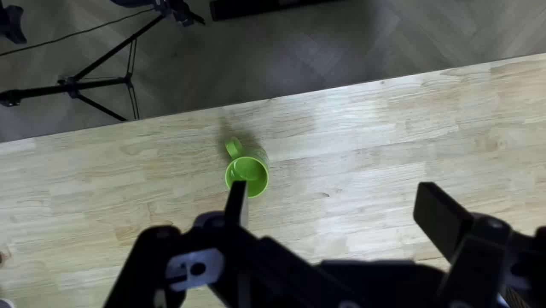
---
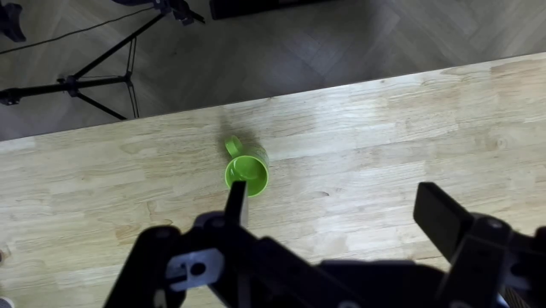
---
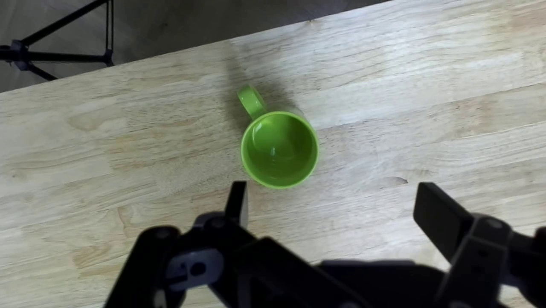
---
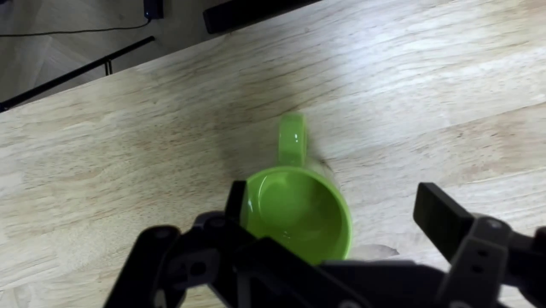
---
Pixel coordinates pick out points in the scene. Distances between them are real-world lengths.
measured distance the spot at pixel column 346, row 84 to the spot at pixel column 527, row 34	15 centimeters
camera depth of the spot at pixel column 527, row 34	26 centimeters
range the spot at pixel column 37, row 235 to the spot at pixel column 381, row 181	37 centimeters
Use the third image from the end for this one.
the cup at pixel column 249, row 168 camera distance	69 centimeters
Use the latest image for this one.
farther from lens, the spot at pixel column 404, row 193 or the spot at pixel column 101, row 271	the spot at pixel column 101, row 271
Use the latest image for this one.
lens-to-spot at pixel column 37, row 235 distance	35 centimeters
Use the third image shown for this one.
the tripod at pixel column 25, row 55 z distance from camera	67 centimeters
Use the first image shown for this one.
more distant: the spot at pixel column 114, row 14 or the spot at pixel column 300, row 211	the spot at pixel column 114, row 14
